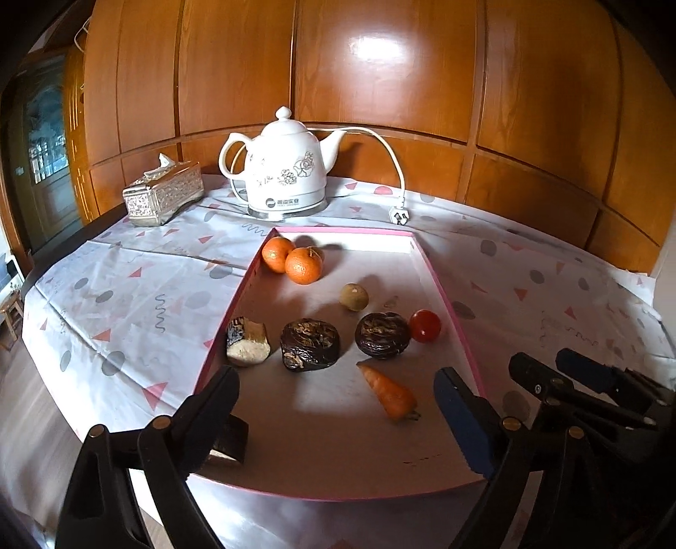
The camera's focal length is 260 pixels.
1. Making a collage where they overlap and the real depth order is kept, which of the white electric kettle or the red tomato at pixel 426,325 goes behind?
the white electric kettle
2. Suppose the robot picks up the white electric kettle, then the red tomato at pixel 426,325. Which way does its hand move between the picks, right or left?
right
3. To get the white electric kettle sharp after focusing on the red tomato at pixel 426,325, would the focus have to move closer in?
no
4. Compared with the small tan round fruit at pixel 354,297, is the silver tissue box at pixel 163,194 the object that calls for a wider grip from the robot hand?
yes
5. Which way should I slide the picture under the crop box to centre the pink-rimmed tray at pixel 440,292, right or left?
left
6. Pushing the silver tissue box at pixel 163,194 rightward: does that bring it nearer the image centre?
yes
